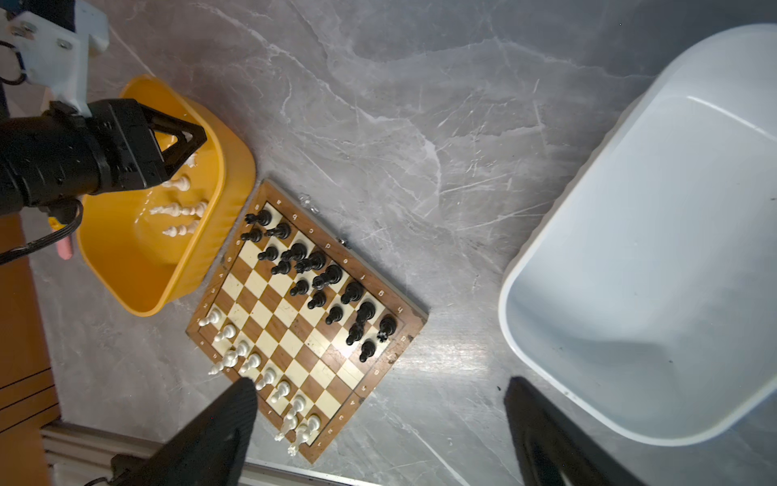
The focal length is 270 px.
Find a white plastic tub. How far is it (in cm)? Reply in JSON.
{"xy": [652, 252], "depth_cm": 23.3}
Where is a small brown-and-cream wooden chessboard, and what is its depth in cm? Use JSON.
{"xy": [290, 333], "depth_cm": 33.0}
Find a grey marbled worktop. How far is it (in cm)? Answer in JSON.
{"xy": [379, 106], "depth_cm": 28.8}
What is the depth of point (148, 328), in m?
0.424
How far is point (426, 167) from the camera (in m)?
0.280
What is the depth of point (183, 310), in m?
0.398
